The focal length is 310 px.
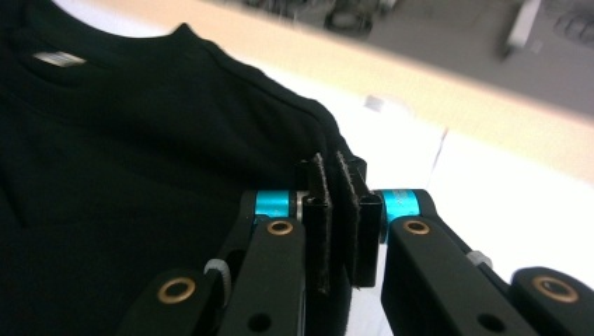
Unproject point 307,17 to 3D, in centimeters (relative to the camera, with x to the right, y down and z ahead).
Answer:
(5.4, -71.3, 142.7)

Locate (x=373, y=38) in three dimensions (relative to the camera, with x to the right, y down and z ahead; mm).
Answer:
(346, -583, 1354)

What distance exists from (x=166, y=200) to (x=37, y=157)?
8.9 centimetres

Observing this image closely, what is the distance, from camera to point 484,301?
1.97 inches

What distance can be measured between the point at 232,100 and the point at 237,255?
137 millimetres

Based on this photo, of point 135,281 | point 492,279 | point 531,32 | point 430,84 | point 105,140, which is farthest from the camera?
point 531,32

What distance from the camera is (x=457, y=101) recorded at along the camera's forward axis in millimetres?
254

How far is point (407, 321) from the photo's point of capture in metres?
0.064

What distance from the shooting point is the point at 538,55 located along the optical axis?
1.309 meters

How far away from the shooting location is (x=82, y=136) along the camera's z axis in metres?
0.195

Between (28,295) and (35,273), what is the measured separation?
0.011m

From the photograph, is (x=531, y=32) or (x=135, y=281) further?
(x=531, y=32)

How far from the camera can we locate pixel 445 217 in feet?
0.620

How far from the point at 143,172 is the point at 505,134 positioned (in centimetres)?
26.1

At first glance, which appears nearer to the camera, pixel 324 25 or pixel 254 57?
pixel 254 57

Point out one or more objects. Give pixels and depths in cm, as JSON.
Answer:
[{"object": "T-shirt", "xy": [140, 175], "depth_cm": 18.2}]

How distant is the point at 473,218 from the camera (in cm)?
18.9

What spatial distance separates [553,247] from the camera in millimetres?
180
